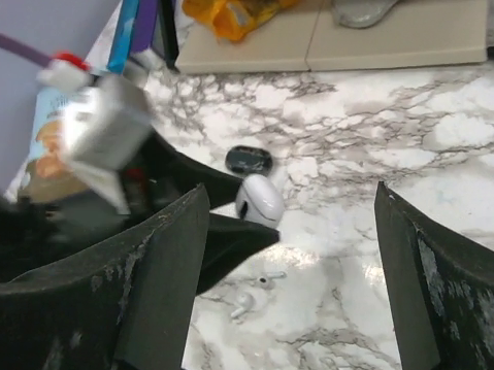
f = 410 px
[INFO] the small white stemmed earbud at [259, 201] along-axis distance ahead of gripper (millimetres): 94
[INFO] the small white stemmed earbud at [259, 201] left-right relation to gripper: left
